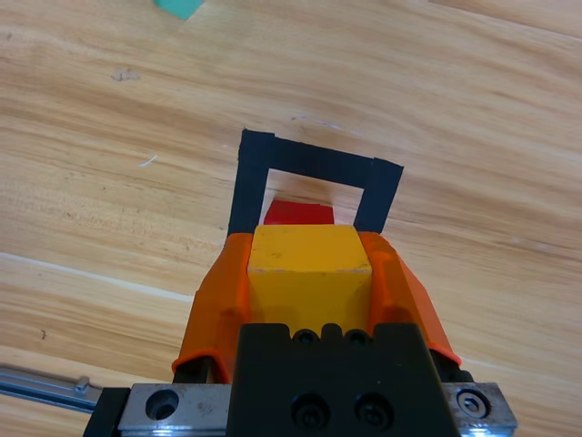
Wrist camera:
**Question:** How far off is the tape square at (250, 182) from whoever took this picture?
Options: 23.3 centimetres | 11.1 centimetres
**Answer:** 23.3 centimetres

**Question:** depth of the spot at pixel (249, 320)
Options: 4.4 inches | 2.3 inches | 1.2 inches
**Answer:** 4.4 inches

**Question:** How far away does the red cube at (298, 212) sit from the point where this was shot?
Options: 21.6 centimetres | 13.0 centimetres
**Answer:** 21.6 centimetres

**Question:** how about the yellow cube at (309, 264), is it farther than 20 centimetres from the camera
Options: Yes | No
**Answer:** No

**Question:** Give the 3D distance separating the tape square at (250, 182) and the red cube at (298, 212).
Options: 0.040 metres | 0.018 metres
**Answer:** 0.040 metres

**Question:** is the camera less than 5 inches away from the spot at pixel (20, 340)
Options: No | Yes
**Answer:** No

